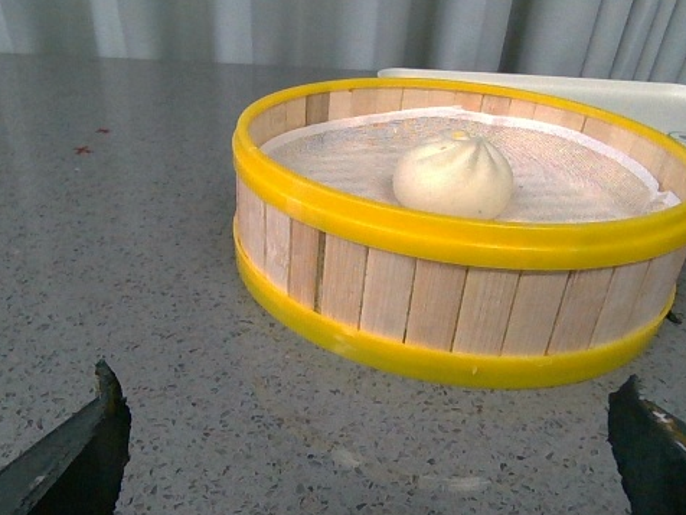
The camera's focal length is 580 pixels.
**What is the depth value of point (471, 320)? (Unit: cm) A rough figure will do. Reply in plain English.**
Seen from the camera, point (471, 320) lies at a depth of 21 centimeters.

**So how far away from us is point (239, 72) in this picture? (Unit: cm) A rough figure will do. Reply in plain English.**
Seen from the camera, point (239, 72) lies at a depth of 70 centimeters.

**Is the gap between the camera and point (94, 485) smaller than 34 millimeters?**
no

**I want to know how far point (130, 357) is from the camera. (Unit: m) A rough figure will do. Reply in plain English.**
The distance from the camera to point (130, 357) is 0.22 meters.

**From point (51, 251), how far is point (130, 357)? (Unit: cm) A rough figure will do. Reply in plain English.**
The real-world distance between point (51, 251) and point (130, 357) is approximately 10 centimeters.

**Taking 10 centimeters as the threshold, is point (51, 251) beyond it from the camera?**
yes

